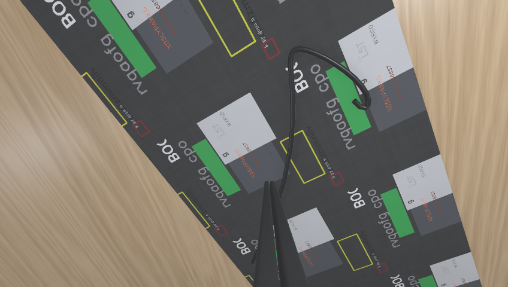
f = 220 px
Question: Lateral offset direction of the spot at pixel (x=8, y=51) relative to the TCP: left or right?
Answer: Left.

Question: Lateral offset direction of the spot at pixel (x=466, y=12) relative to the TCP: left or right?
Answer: Right.

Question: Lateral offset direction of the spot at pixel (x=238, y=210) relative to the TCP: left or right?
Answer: Left.

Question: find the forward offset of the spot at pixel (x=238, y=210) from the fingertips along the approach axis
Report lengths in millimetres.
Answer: 103 millimetres.

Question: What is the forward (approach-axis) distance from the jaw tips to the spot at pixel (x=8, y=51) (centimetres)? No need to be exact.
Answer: 11 centimetres.

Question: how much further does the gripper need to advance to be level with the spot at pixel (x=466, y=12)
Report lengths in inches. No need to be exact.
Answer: 4 inches.

